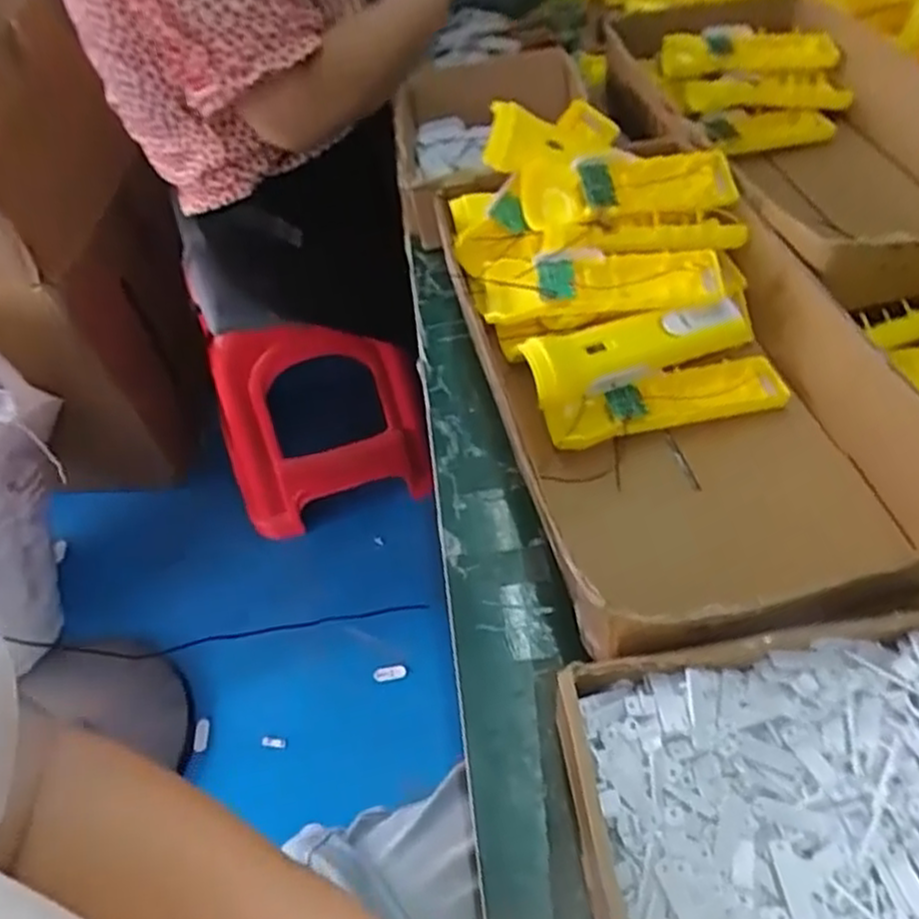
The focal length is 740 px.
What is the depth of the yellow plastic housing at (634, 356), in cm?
52.0
